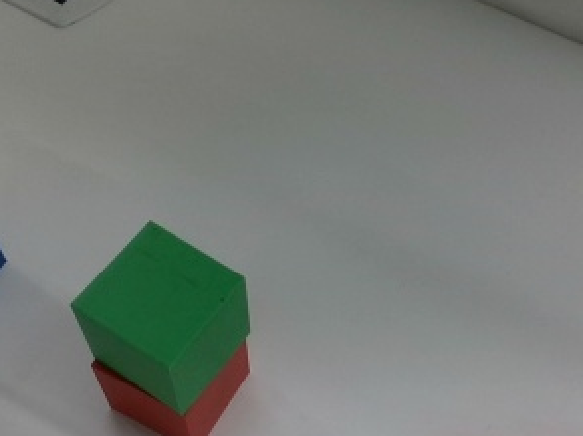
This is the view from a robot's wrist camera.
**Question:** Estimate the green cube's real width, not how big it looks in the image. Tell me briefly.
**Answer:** About 6.7 cm, judging by the image.

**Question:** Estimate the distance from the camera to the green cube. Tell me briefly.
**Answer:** 36.4 cm.

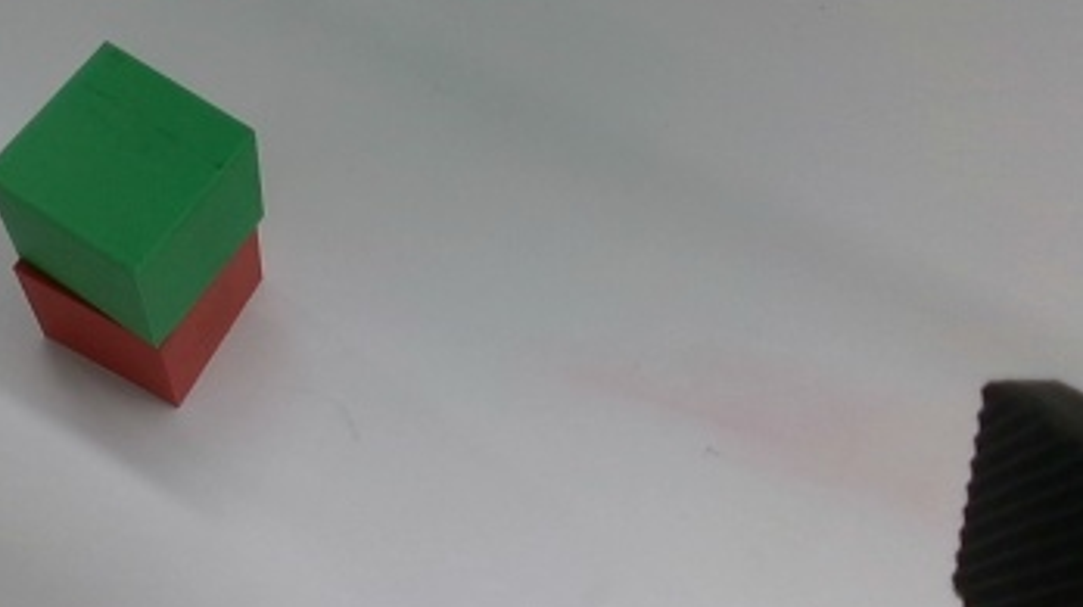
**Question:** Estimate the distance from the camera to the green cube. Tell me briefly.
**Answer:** 36.4 cm.

